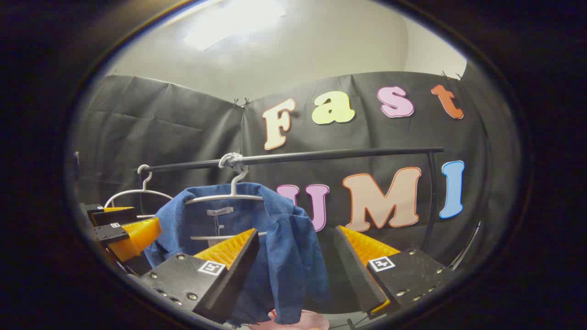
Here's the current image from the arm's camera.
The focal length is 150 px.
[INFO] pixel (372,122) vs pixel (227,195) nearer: Pixel (227,195).
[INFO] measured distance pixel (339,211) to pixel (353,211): 0.066 m.
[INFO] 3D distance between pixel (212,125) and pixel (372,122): 1.012 m.
